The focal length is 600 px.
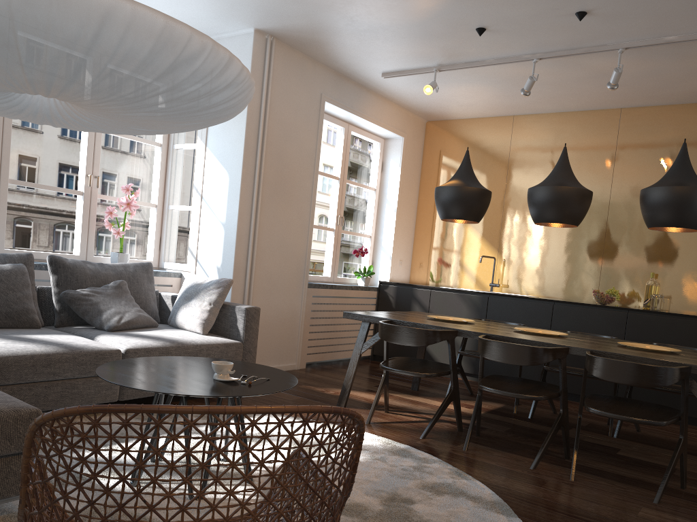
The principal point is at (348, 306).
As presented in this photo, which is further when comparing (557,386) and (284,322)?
(284,322)

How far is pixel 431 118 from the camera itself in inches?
271

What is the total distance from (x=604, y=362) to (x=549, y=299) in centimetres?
256

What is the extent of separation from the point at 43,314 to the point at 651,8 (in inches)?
172

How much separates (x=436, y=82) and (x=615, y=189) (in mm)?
2023

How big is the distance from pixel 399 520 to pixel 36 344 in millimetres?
2098

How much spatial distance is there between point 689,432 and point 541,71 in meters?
3.13

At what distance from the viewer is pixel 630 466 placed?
3519mm

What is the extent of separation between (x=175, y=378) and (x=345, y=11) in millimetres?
3055

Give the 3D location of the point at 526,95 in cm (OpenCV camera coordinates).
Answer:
(143, -170, 485)

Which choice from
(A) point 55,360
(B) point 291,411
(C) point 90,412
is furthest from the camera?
(A) point 55,360

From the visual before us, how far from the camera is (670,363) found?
3.10 metres

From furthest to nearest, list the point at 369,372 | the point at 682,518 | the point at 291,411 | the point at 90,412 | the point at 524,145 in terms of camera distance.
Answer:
the point at 524,145, the point at 369,372, the point at 682,518, the point at 291,411, the point at 90,412

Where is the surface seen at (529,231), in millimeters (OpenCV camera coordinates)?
(1906, -787, 6324)

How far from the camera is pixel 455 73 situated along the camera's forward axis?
5.29 m

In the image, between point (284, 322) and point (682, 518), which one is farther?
point (284, 322)

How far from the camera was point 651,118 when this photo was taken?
566cm

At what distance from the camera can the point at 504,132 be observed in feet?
21.3

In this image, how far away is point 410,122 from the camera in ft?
22.2

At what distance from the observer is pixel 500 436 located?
391 cm

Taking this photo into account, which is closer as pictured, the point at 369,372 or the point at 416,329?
the point at 416,329

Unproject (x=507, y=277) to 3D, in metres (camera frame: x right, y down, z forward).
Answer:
(1.71, -0.31, 6.46)

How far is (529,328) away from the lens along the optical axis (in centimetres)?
423
